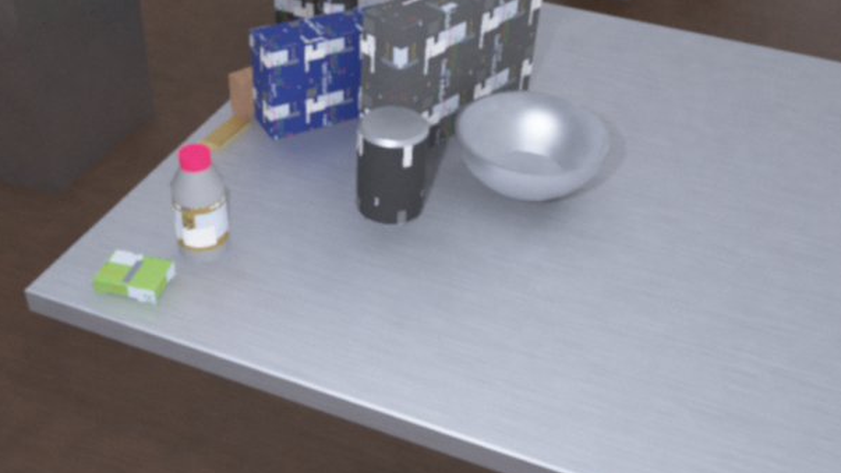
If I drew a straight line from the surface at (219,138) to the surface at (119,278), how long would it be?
roughly 25.9 cm
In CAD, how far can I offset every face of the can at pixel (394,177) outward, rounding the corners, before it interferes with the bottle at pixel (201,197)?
roughly 14.1 cm
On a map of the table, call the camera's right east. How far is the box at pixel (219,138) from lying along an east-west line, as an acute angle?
roughly 64 deg
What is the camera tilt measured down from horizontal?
roughly 40 deg
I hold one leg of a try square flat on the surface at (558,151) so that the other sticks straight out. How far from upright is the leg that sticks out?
roughly 43 deg
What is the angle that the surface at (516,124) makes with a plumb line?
roughly 36 deg
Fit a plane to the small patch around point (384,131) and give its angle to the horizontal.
roughly 1 deg
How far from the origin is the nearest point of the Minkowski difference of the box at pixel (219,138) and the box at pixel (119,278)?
roughly 20.7 cm
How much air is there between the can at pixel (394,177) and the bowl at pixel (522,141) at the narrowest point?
roughly 4.6 cm
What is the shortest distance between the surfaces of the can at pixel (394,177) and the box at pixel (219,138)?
roughly 18.5 cm
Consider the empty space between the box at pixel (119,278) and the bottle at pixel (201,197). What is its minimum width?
roughly 2.1 cm
